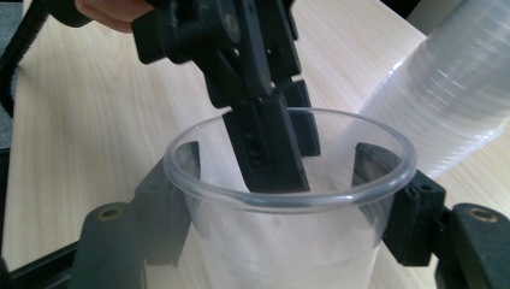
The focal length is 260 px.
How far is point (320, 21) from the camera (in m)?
0.414
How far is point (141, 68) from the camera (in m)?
0.249
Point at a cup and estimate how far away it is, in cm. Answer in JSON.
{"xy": [295, 240], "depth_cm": 6.6}
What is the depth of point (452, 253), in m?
0.065
